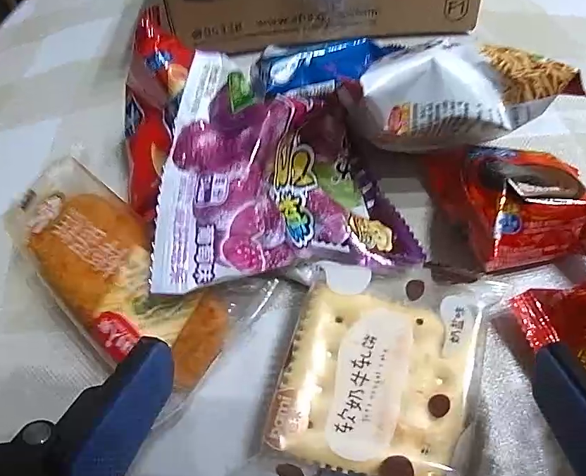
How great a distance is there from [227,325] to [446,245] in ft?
0.311

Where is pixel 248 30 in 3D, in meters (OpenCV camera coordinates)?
(-0.030, -0.123, 0.238)

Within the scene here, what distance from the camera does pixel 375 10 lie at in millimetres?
229

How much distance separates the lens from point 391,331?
0.464 feet

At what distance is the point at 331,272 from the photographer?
0.159 metres

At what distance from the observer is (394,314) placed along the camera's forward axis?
0.145 metres

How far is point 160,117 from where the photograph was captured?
0.196 metres

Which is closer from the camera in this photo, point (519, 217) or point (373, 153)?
point (519, 217)

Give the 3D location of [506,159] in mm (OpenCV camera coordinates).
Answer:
(83, -31, 153)

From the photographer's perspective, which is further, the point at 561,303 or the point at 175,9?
the point at 175,9

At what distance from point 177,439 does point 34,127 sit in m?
0.236

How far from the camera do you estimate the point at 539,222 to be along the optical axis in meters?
0.146

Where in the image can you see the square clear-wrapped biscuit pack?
(370, 381)

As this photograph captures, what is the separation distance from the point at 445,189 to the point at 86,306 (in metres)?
0.152

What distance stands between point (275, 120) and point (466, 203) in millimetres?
81

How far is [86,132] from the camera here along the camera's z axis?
0.806ft

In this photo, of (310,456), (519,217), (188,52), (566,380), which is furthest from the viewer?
(188,52)

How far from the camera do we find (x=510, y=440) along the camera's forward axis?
4.91 inches
